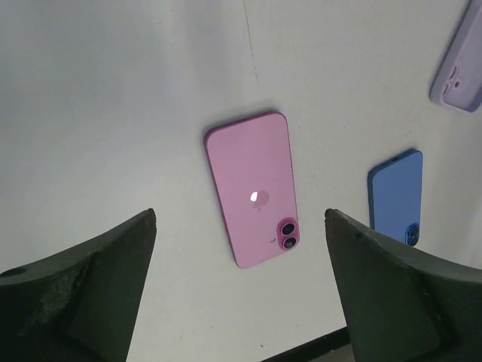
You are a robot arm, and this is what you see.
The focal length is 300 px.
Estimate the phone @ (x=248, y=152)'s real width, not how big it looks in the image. About 7.2 cm.
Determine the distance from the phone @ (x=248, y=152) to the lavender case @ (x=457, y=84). Estimated: 24.4 cm.
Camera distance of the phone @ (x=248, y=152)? The camera is 24.2 cm from the phone @ (x=248, y=152).
